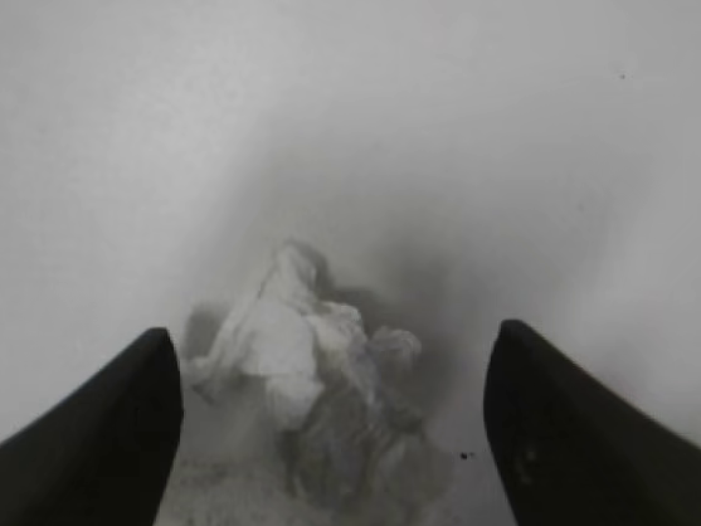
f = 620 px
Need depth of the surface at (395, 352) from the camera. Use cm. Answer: 14.4
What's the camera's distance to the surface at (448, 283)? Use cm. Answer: 14.3
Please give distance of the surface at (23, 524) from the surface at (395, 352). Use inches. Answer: 3.6
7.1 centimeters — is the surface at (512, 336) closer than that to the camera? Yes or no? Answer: no
